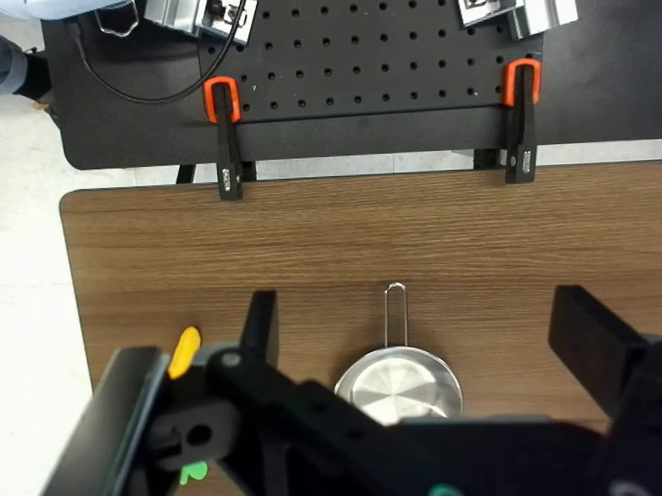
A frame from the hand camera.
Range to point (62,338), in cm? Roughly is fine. It's about 129 centimetres away.
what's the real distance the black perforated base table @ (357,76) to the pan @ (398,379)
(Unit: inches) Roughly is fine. roughly 12 inches
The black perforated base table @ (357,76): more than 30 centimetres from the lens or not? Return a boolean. true
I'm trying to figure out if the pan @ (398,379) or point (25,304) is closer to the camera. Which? Closer: the pan @ (398,379)
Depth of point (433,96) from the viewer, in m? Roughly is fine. Around 0.45 metres.
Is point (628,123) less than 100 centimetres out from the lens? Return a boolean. true
